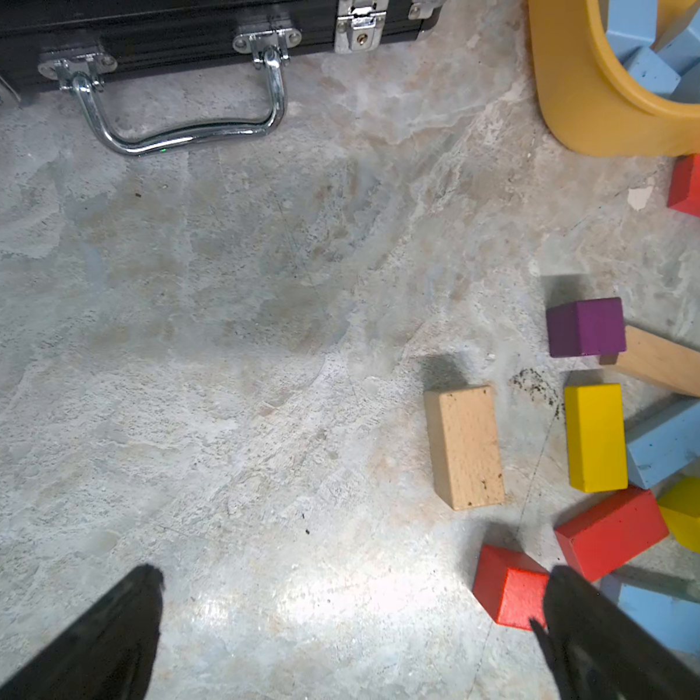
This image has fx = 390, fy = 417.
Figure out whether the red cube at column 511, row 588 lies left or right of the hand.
right
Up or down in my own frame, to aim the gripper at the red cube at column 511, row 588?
It's down.
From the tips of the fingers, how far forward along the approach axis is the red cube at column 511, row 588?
It's 7.3 cm.
